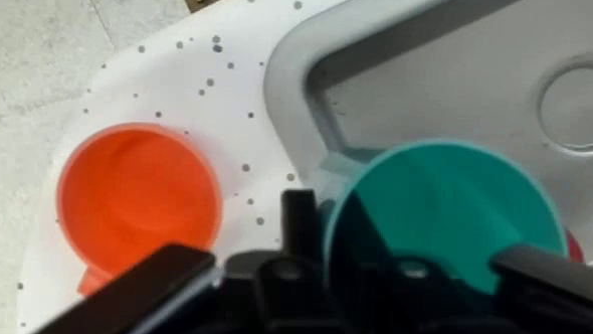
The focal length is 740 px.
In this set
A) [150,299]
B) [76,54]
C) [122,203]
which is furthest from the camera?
[76,54]

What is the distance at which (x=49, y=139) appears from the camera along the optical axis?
0.813m

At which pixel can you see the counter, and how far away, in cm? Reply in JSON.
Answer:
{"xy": [220, 98], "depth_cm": 28.4}

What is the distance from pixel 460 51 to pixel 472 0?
23 millimetres

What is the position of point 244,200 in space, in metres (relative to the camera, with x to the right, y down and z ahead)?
(-0.021, 0.013, 0.293)

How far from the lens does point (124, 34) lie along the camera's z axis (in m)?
0.794

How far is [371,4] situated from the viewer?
0.277 meters

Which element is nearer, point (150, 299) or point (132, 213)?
point (150, 299)

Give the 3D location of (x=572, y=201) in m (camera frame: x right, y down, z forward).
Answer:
(0.124, 0.016, 0.357)

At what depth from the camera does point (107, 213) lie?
10.79 inches

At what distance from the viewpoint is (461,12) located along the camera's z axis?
340 millimetres

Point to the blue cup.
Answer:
(451, 208)

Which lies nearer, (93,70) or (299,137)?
(299,137)

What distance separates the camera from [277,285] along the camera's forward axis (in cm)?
12.0

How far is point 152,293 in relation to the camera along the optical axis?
112mm

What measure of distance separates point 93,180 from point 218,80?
2.41 inches

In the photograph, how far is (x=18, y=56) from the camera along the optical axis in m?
0.795

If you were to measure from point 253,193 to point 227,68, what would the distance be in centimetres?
5.0

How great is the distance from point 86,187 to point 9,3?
605mm
